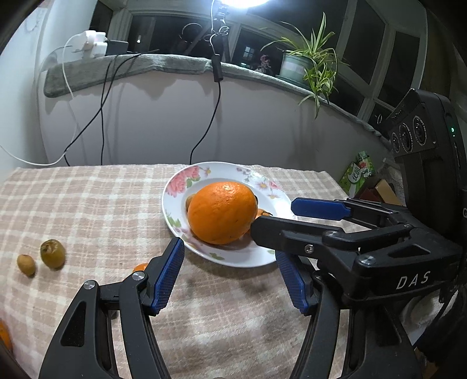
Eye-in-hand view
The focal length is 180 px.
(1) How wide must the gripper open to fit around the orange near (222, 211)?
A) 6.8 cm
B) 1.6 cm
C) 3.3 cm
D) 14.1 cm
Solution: A) 6.8 cm
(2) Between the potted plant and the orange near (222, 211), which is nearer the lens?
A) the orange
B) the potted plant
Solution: A) the orange
